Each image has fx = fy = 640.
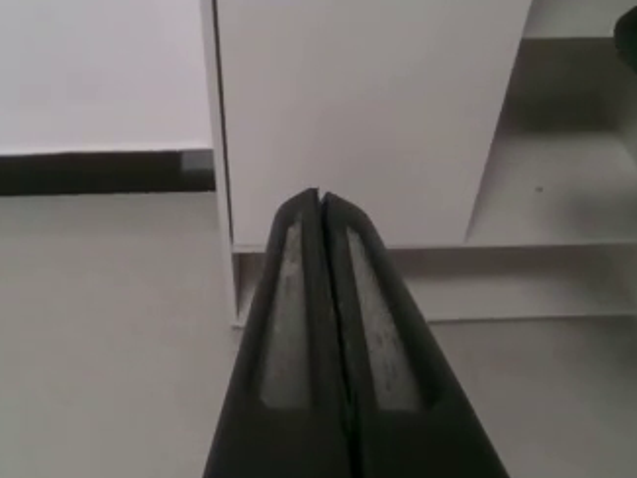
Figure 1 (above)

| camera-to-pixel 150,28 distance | 79.4 cm. |
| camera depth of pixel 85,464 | 65.8 cm. |
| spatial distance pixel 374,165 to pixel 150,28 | 37.1 cm. |
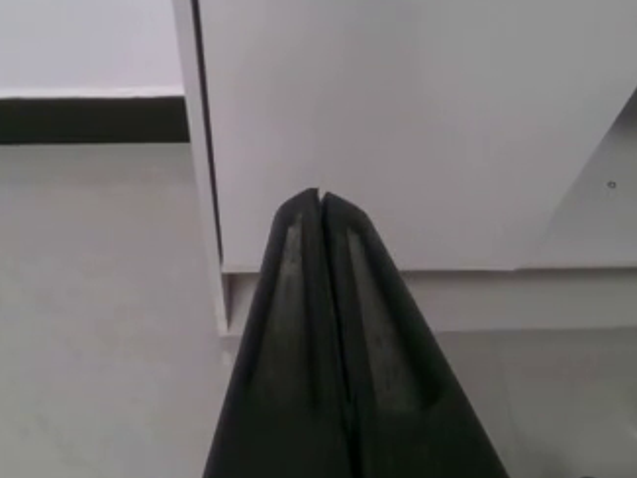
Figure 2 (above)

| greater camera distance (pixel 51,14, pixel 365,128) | Pixel 51,14. |
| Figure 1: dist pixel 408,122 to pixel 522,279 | 34.7 cm. |
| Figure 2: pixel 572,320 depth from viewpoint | 70.1 cm. |
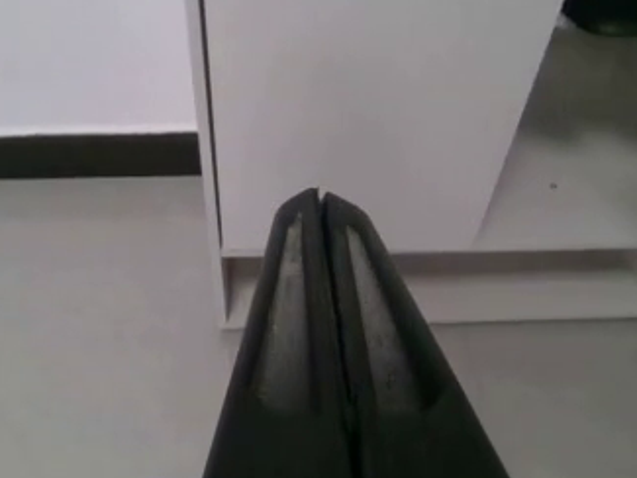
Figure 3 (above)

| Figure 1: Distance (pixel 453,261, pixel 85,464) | 50.6 cm. |
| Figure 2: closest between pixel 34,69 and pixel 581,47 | Pixel 581,47. |
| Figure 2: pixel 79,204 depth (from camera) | 72.6 cm. |
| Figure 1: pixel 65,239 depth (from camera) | 87.1 cm. |
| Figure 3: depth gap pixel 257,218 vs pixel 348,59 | 10.9 cm. |
